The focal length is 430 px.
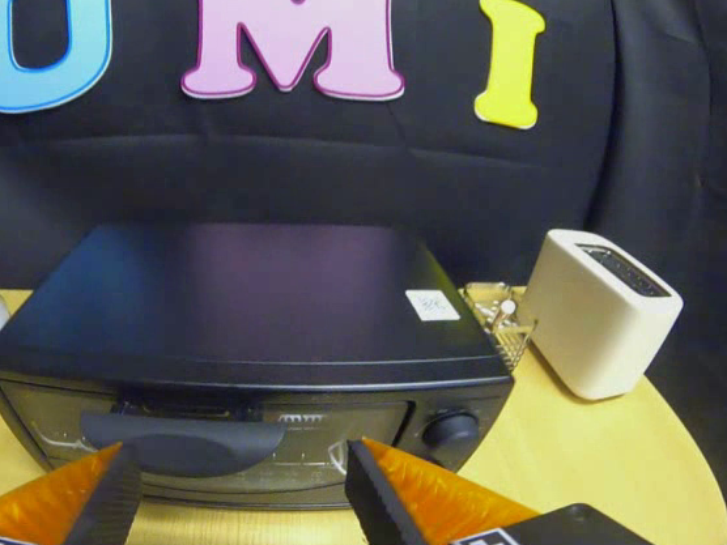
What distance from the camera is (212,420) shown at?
0.203m

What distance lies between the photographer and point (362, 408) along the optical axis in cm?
22.0

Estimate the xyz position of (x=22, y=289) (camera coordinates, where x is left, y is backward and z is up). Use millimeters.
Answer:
(614, -602, -35)

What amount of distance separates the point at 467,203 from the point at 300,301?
1.949 feet

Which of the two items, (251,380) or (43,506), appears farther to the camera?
(251,380)

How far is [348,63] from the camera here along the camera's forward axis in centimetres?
60.3

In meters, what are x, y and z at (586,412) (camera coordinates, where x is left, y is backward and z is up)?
(-0.283, -0.440, -0.182)

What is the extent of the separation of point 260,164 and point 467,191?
0.381 m

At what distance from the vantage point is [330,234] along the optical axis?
376mm

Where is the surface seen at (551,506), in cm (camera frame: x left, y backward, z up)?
(-20.0, -32.0, -24.3)

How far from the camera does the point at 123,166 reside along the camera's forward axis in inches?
22.62

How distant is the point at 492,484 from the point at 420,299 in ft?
0.743

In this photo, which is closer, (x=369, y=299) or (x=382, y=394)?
(x=382, y=394)

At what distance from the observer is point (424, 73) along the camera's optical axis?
2.125 feet

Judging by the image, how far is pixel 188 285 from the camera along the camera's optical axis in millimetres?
273

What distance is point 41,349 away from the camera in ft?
0.626

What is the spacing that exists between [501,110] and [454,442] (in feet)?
2.287

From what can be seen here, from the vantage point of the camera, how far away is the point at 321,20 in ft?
1.825

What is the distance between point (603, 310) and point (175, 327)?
0.431 m

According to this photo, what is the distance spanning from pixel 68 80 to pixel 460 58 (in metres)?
0.649

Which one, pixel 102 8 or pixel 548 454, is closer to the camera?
pixel 548 454

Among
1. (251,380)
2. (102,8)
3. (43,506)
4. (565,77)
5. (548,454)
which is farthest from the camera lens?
(565,77)

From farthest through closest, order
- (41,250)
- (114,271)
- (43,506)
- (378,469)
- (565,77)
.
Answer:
(565,77), (41,250), (114,271), (378,469), (43,506)
